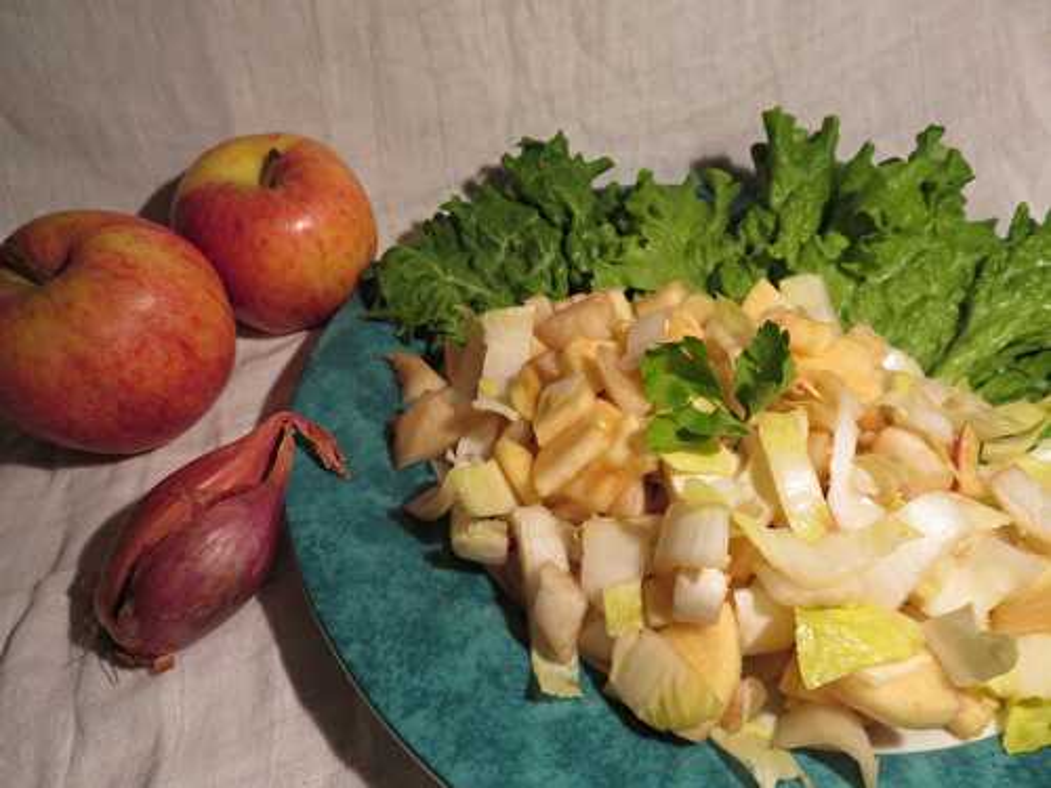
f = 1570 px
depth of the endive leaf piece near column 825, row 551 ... 42.6 centimeters
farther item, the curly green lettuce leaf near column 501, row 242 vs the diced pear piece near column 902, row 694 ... The curly green lettuce leaf
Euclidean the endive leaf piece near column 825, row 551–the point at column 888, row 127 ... 23.4 centimeters
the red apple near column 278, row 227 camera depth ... 55.1 centimeters
